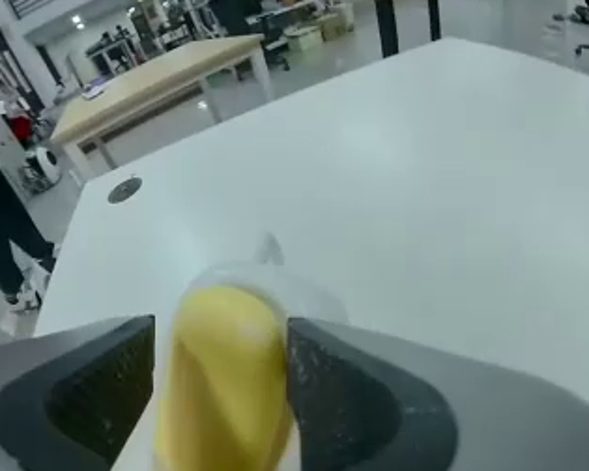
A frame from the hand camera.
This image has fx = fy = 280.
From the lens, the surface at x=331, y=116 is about 37.7 cm away.
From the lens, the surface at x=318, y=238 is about 25.1 cm away.
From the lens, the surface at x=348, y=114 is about 37.2 cm away.
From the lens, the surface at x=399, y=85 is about 39.4 cm away.
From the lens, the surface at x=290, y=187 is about 30.2 cm away.
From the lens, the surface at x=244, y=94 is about 236.9 cm away.
